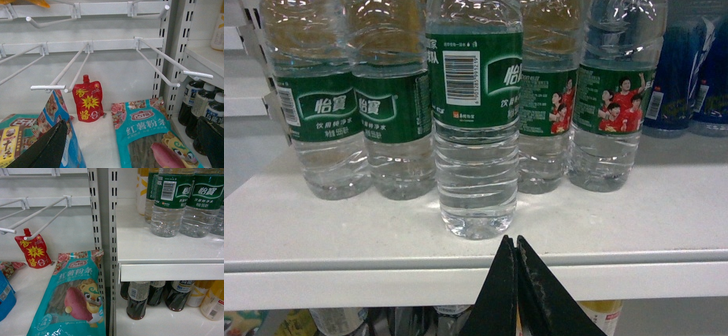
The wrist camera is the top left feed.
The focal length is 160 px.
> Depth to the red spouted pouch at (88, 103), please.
54.0 cm
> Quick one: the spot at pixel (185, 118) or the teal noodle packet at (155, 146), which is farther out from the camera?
the spot at pixel (185, 118)
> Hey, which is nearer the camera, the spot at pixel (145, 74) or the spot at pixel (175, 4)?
the spot at pixel (175, 4)
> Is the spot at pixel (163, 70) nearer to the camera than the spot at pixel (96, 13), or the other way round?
the spot at pixel (96, 13)
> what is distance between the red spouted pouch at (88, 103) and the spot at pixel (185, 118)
35.9 cm
